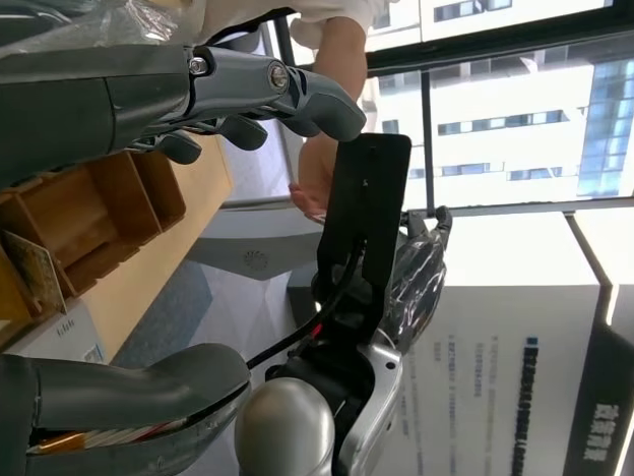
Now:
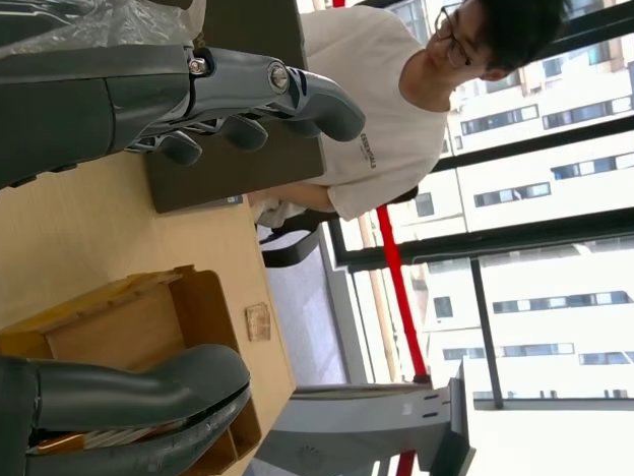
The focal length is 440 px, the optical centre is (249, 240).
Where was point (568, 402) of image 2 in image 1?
[489, 208]
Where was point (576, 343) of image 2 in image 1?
[507, 161]
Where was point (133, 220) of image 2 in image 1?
out of view
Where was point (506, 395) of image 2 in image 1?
[438, 206]
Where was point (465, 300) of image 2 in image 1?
[412, 121]
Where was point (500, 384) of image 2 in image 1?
[434, 198]
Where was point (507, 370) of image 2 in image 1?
[442, 187]
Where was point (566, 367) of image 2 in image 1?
[494, 183]
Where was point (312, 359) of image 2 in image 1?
[260, 180]
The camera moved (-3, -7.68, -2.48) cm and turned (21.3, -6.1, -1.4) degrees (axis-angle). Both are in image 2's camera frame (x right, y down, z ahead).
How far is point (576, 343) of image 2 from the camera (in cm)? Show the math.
Same point in image 1: (507, 161)
Lens distortion: small
Corrected for the turn = (507, 161) rotated by (-21.3, 6.1, 1.4) degrees = (576, 334)
Disparity in y = 334 − 343 = -9 px, too small to triangulate
Depth ≈ 277.0 cm
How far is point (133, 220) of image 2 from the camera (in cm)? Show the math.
Same point in image 1: out of view, so can't triangulate
Depth ≈ 51.3 cm
